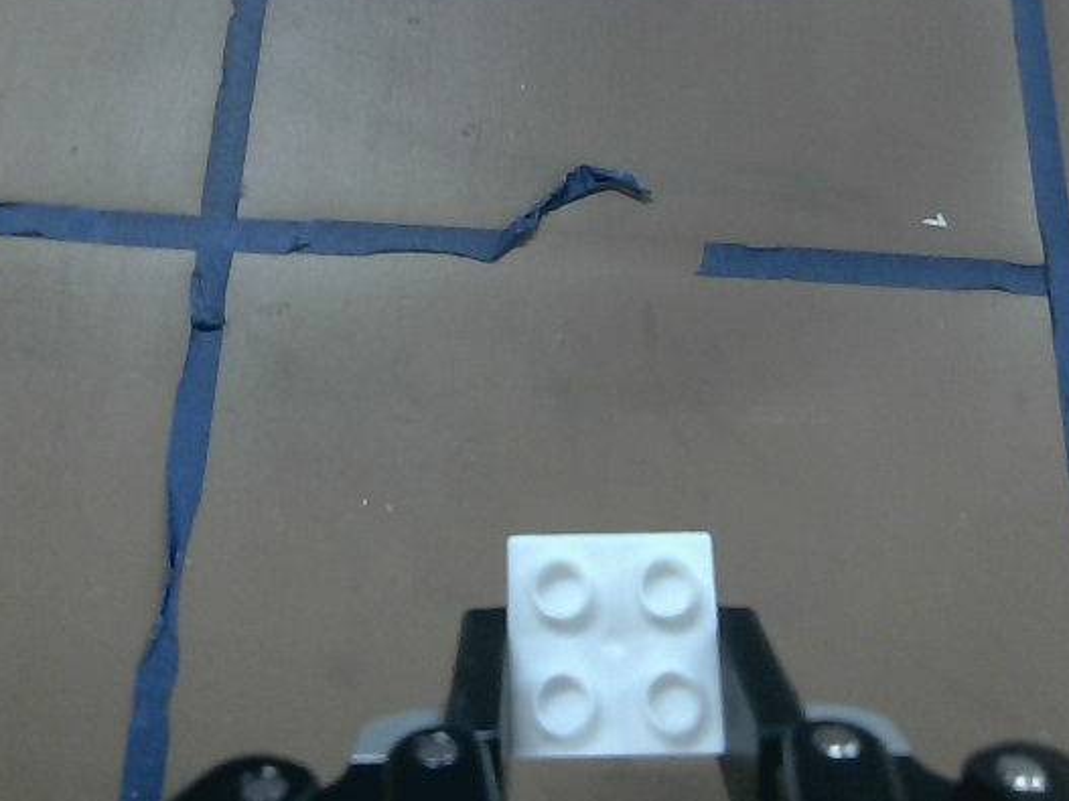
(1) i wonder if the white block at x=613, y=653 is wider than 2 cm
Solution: yes
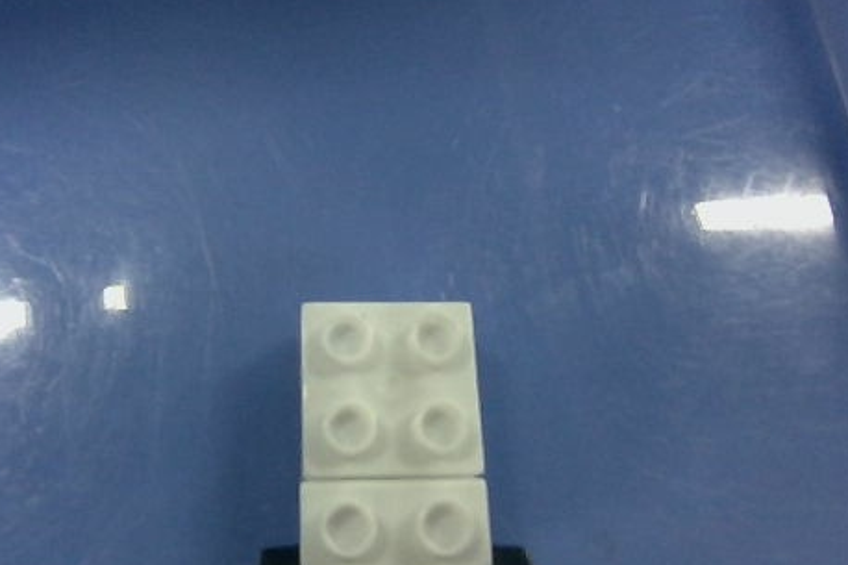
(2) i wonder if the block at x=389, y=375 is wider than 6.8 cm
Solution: no
